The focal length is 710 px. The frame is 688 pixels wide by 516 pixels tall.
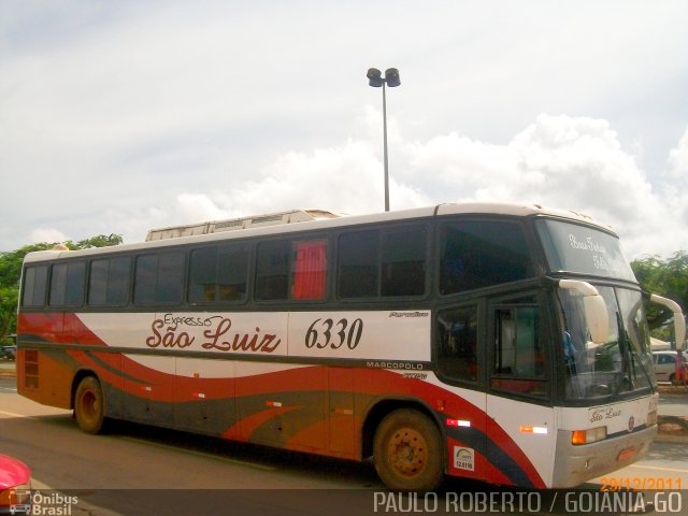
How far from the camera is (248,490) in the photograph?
8.84 m

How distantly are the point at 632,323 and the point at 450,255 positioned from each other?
2332mm

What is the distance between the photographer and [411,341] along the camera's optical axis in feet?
28.0

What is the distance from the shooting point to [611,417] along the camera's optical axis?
762 centimetres

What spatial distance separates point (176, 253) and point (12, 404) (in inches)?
394

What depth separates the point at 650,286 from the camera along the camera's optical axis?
22516mm

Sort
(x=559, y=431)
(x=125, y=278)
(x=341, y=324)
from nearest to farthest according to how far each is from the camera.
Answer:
(x=559, y=431), (x=341, y=324), (x=125, y=278)

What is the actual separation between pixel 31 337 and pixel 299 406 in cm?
826

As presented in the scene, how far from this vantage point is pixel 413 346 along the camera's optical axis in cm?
851

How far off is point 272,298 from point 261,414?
1674mm

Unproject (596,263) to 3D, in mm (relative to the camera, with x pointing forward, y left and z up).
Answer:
(8289, -2950, -69)

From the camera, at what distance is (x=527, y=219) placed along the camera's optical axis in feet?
25.7

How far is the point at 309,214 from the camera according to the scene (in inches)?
419

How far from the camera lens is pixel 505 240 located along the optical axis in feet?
26.1

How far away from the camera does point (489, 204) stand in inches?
325

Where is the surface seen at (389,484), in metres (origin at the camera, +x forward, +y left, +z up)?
(8.59, -0.55, -2.74)

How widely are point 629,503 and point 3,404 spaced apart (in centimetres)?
1633

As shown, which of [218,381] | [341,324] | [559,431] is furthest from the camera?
[218,381]

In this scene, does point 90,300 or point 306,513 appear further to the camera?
point 90,300

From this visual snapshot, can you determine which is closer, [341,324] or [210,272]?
[341,324]

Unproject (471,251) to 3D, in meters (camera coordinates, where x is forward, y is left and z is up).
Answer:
(8.22, -1.48, 0.08)

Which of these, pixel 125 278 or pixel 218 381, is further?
pixel 125 278

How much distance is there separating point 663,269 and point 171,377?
56.8 feet
